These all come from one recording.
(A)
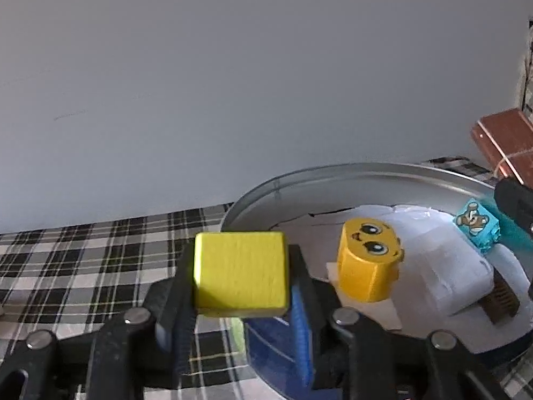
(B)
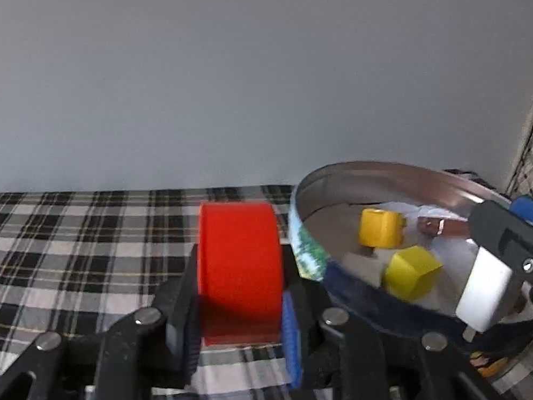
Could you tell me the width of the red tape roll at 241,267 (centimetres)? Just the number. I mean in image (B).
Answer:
2.5
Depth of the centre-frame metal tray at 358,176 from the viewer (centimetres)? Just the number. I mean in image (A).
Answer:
32.9
